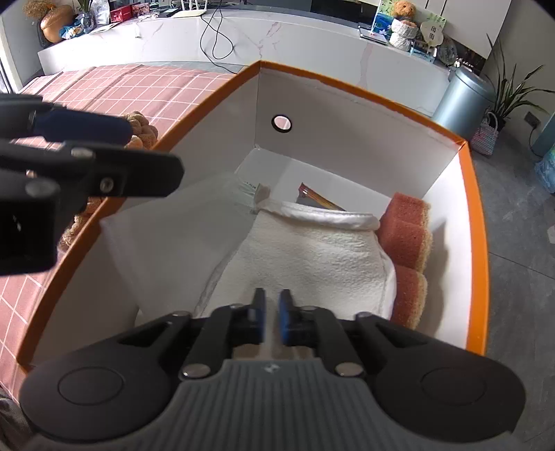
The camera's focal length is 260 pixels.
Operator: ok so the spot at (275, 277) and the spot at (484, 141), which one is further away from the camera in this shot
[1] the spot at (484, 141)
[2] the spot at (275, 277)
Robot: [1]
Operator: From the camera's point of view, is the spot at (192, 119) more than 68 millimetres away?
[1] No
[2] Yes
Robot: [2]
Operator: Which is nearer in depth, the spot at (385, 36) or the spot at (225, 97)?
[1] the spot at (385, 36)
[2] the spot at (225, 97)
Robot: [2]
Operator: what is distance of the spot at (423, 42) to the camera
[1] 485 millimetres
[2] 933 millimetres
[3] 1792 millimetres
Robot: [2]
